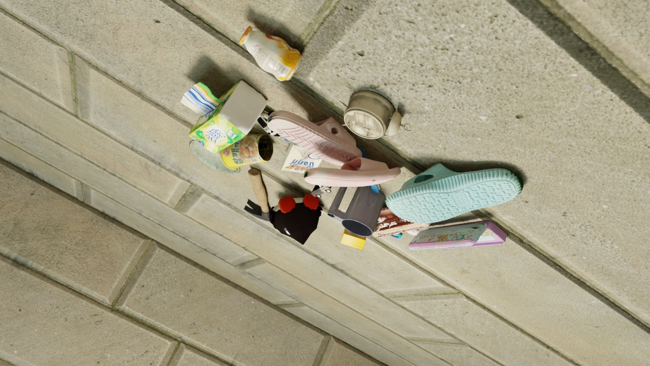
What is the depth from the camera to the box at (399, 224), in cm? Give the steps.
Edge pixels: (381, 211), (427, 227)
True span across the view ≈ 12.1 cm
Apparent span = sqrt((427 - 381)^2 + (227 - 211)^2) = 49 px
Focal length ≈ 470 px
Distance = focal length * true span / apparent span = 470 * 12.1 / 49 = 116.1 cm
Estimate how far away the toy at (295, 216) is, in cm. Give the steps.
Edge pixels: (309, 193), (286, 235)
True span across the view ≈ 14.3 cm
Apparent span = sqrt((309 - 286)^2 + (235 - 193)^2) = 48 px
Distance = focal length * true span / apparent span = 470 * 14.3 / 48 = 140.0 cm
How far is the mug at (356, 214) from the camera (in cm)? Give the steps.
Edge pixels: (369, 186), (348, 231)
True span across the view ≈ 12.4 cm
Apparent span = sqrt((369 - 348)^2 + (231 - 186)^2) = 50 px
Distance = focal length * true span / apparent span = 470 * 12.4 / 50 = 116.6 cm
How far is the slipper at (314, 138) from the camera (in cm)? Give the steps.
Edge pixels: (275, 111), (360, 157)
True span across the view ≈ 20.3 cm
Apparent span = sqrt((360 - 275)^2 + (157 - 111)^2) = 97 px
Distance = focal length * true span / apparent span = 470 * 20.3 / 97 = 98.4 cm
